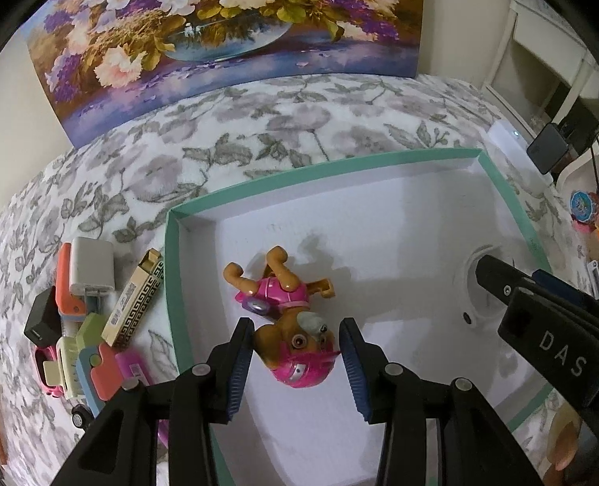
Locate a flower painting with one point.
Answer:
[217,50]

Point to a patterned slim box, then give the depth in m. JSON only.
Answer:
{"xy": [136, 299], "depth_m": 0.141}

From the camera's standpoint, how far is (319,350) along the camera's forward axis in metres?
0.107

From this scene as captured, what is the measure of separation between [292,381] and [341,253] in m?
0.093

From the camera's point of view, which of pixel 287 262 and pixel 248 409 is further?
pixel 287 262

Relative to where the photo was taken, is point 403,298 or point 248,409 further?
point 403,298

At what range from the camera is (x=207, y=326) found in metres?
0.147

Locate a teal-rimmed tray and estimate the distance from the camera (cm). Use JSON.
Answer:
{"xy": [336, 164], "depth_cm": 17.0}

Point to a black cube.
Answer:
(41,319)

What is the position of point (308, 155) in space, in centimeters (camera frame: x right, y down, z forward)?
(0.8, -8.1, 21.3)

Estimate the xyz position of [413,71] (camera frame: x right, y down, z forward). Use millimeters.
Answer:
(186, -285, 292)

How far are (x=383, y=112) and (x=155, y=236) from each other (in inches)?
10.72

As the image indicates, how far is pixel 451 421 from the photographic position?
49mm

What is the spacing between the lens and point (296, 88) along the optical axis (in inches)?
10.71

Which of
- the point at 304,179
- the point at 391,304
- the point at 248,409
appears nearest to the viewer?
the point at 248,409

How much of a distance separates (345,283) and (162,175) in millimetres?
197

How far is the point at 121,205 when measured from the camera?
0.194m

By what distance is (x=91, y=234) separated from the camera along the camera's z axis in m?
0.183

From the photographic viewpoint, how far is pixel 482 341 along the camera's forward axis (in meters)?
0.135

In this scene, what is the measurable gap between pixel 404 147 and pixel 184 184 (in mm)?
218

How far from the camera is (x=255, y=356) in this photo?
138mm

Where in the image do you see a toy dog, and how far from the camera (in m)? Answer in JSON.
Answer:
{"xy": [292, 346], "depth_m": 0.105}

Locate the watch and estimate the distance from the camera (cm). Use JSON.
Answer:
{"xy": [470, 275], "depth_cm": 14.1}
